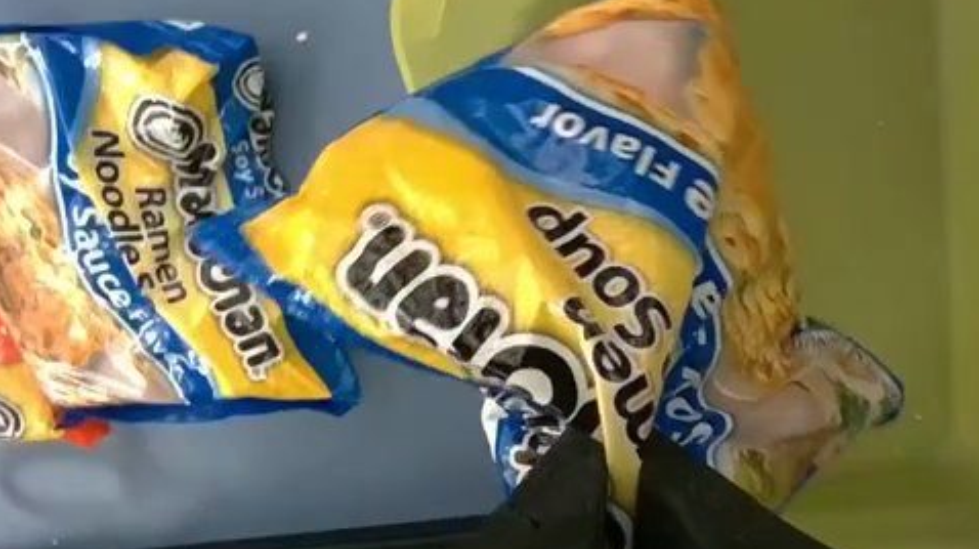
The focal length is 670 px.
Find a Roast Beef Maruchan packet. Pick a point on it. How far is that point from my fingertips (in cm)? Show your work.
Where the fingertips would meet: at (612, 445), depth ≈ 11.0 cm
Roast Beef Maruchan packet: at (91, 125), depth ≈ 18.7 cm
Ahead = object depth − fingertip depth = 18.7 − 11.0 = 7.7 cm
Right of the fingertips ≈ -14.1 cm
Down from the fingertips ≈ -7.7 cm
Straight-line distance = √(ahead² + right² + down²) = √(7.7² + (-14.1)² + (-7.7)²) = 17.8 cm
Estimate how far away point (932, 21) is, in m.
0.174
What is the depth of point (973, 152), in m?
0.180
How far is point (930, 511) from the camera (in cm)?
21.9
